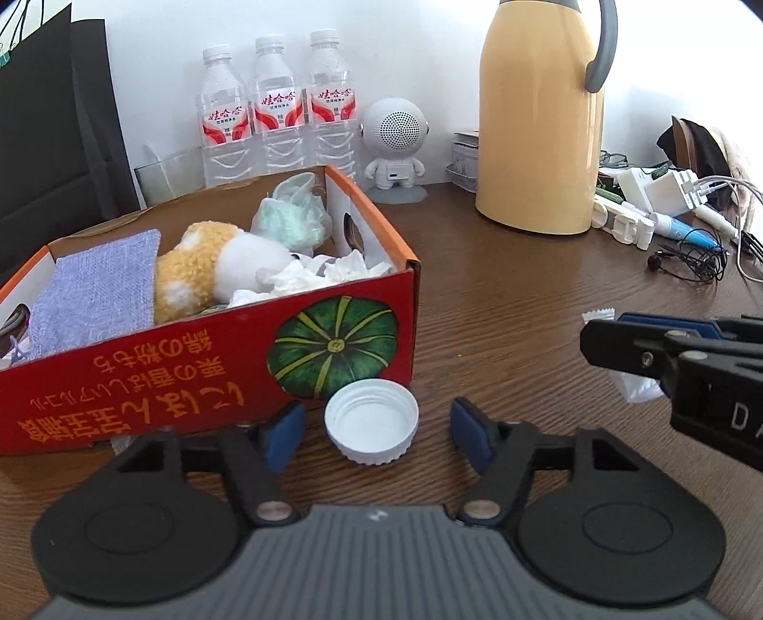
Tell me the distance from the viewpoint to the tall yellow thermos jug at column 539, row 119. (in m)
approximately 0.276 m
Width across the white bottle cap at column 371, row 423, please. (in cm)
approximately 4.1 cm
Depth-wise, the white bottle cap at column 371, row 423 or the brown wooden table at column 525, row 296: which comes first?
the white bottle cap
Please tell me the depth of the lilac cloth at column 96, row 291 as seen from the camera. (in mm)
approximately 178 mm
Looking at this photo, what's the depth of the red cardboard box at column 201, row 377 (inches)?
approximately 5.5 in
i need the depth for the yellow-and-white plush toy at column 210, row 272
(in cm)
approximately 21.4 cm
